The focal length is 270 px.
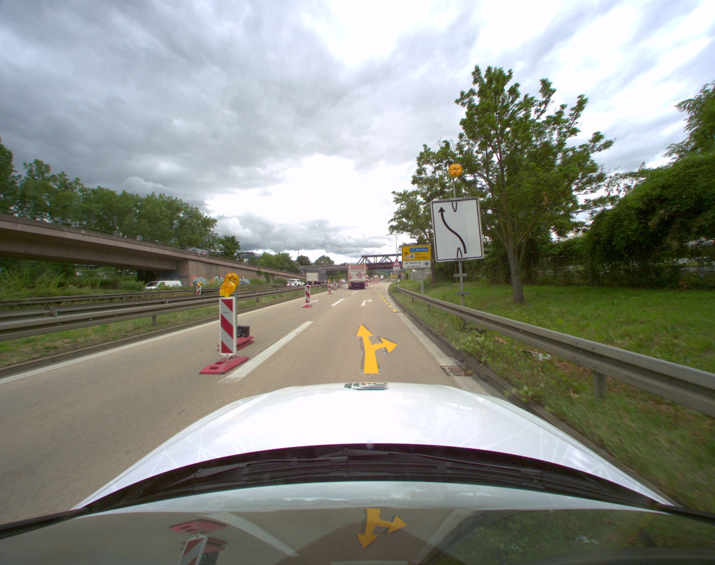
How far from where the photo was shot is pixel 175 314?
10983mm

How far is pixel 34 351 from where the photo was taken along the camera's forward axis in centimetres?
549

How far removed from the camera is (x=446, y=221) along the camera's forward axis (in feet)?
23.3

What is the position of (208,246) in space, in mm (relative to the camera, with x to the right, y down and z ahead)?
(-39644, -8672, 69077)

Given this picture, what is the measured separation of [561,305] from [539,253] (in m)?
9.29

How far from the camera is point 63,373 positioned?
4694mm

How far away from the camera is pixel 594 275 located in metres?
12.8

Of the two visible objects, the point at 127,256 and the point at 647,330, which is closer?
the point at 647,330

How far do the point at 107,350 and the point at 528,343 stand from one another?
867 centimetres

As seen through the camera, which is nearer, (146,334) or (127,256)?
(146,334)

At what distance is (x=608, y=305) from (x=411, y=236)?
2078cm

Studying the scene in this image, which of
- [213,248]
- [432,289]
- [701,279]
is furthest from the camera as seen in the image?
[213,248]

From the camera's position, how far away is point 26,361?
194 inches

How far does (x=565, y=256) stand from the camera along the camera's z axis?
1465 cm

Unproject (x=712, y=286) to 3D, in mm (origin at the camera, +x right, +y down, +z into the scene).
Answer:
(11107, 164, 8495)

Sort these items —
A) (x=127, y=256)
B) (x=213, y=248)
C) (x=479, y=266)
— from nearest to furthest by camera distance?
(x=479, y=266), (x=127, y=256), (x=213, y=248)

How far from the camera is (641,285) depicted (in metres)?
10.7

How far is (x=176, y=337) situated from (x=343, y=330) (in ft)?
15.4

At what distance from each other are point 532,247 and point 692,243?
8.40 m

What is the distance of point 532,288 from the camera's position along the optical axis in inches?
559

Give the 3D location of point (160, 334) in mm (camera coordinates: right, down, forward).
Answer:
(-6030, 1574, 7979)

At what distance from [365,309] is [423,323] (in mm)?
5477
